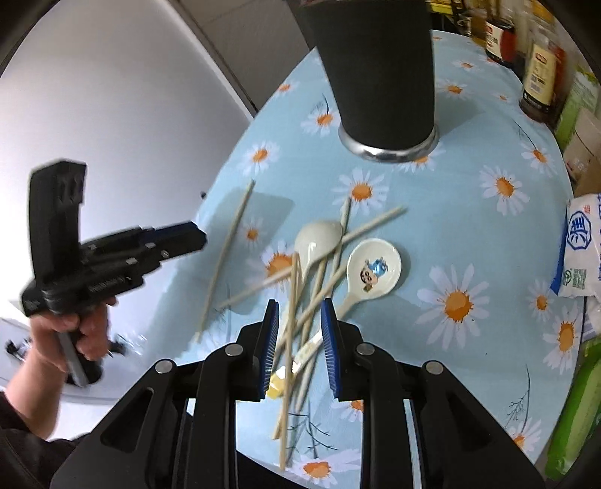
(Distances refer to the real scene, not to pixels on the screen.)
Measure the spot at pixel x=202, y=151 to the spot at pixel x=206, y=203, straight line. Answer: 135.3 cm
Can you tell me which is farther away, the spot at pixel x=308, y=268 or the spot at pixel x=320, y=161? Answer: the spot at pixel x=320, y=161
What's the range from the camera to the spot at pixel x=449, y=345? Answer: 13.2 cm
